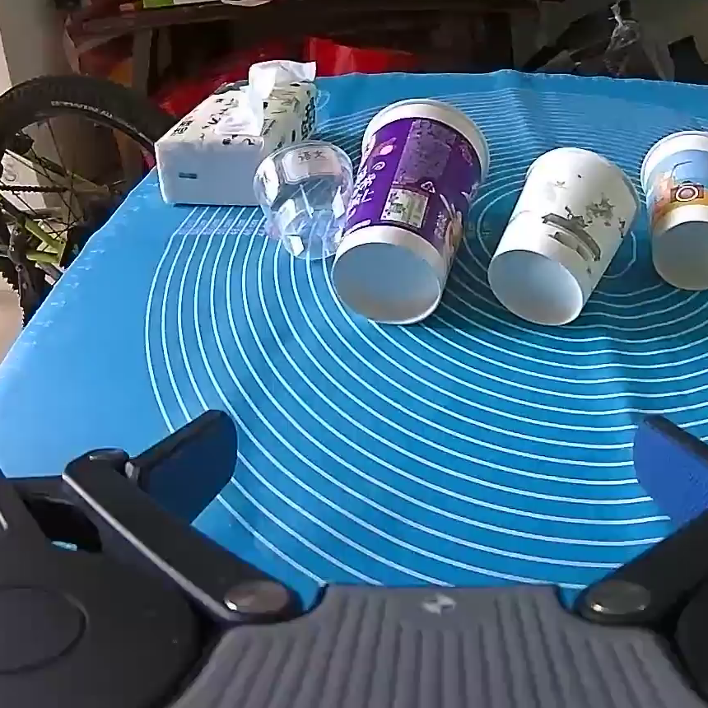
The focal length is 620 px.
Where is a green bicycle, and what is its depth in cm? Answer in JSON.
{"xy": [16, 181], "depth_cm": 74.5}
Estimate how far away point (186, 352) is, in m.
0.29
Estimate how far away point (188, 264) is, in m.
0.35
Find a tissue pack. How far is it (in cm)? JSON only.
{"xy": [208, 159], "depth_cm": 38.6}
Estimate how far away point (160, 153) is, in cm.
38.5
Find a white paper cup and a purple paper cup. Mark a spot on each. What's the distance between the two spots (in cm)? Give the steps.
White paper cup: pixel (579, 204), depth ≈ 29.3 cm
Purple paper cup: pixel (423, 166), depth ≈ 31.3 cm
Offset across the image ≈ 7.9 cm
Depth offset = 31.3 - 29.3 = 2.0 cm
Distance = sqrt(offset across the image^2 + depth offset^2) = sqrt(7.9^2 + 2.0^2) = 8.1 cm
